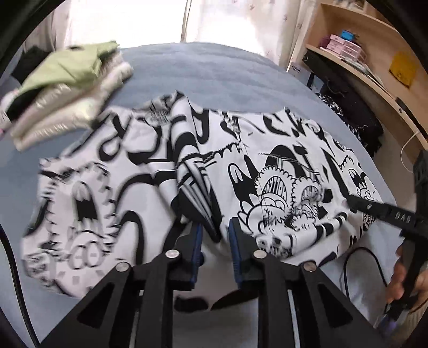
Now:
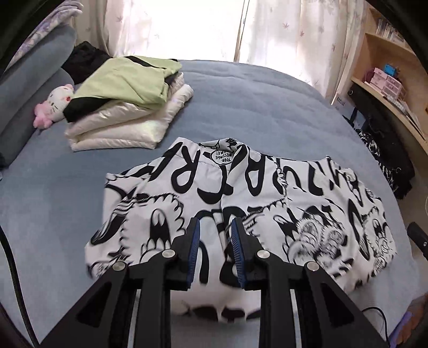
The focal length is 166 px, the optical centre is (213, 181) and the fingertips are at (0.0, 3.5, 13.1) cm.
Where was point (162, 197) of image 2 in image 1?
[85, 168]
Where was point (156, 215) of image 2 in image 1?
[77, 188]
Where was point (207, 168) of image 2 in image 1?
[138, 130]
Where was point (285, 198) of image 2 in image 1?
[240, 144]
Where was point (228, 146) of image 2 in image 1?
[163, 103]
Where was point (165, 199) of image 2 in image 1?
[88, 170]
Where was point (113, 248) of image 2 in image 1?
[42, 236]
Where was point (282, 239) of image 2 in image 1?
[236, 204]
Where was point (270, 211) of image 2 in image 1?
[223, 157]
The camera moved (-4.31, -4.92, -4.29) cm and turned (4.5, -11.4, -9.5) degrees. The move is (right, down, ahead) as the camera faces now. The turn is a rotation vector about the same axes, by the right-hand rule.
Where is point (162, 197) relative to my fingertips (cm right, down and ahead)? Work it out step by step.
In image 1: (85, 168)
Lens distortion: too large to triangulate
Depth by eye ≈ 24.9 cm
Right of the camera ≈ -7.9 cm
Down from the camera ≈ 2.4 cm
Offset = (right, down, depth) − fingertips = (-7.9, 2.4, 24.9) − (0.0, 3.5, 13.1) = (-7.9, -1.1, 11.8) cm
Between the fingers? no
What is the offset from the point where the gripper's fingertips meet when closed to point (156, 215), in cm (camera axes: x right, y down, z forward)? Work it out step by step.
In image 1: (77, 188)
Lens distortion: too large to triangulate
Depth by eye ≈ 22.8 cm
Right of the camera ≈ -8.3 cm
Down from the camera ≈ 5.0 cm
Offset = (right, down, depth) − fingertips = (-8.3, 5.0, 22.8) − (0.0, 3.5, 13.1) = (-8.3, 1.5, 9.7) cm
Between the fingers? no
